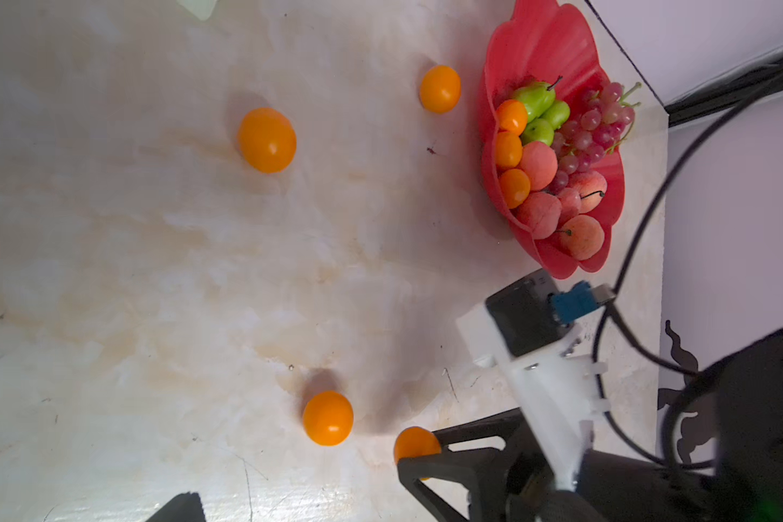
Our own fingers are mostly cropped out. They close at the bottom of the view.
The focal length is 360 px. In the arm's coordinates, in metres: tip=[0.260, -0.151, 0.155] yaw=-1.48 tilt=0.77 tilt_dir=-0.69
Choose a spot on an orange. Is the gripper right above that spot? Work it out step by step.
Orange: at (328, 417)
Where the gripper would land: (226, 413)
Gap right in the picture ≈ 0.054 m
Gap up in the picture ≈ -0.004 m
Picture right, in the arm's axes = (cos(yaw), sin(yaw)) = (cos(-1.48), sin(-1.48)) = (0.091, -0.996)
Picture up, in the arm's axes = (-sin(yaw), cos(yaw)) = (0.996, 0.091)
Move = gap right · picture right + gap up · picture up = 0.054 · (0.091, -0.996) + (-0.004) · (0.996, 0.091) = (0.001, -0.054) m
New position = tip + move = (0.260, -0.151) + (0.001, -0.054) = (0.261, -0.205) m
Distance to move = √(0.001² + (-0.054)²) = 0.054 m
Lined up (within 0.02 m)? 0.054 ≥ 0.02, so no
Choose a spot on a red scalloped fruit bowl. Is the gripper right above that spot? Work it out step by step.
Red scalloped fruit bowl: at (540, 46)
Where the gripper would land: (226, 413)
Gap right in the picture ≈ 0.286 m
Gap up in the picture ≈ 0.312 m
Picture right, in the arm's axes = (cos(yaw), sin(yaw)) = (cos(-1.48), sin(-1.48)) = (0.091, -0.996)
Picture up, in the arm's axes = (-sin(yaw), cos(yaw)) = (0.996, 0.091)
Move = gap right · picture right + gap up · picture up = 0.286 · (0.091, -0.996) + 0.312 · (0.996, 0.091) = (0.337, -0.256) m
New position = tip + move = (0.260, -0.151) + (0.337, -0.256) = (0.597, -0.407) m
Distance to move = √(0.337² + (-0.256)²) = 0.423 m
Lined up (within 0.02 m)? 0.423 ≥ 0.02, so no
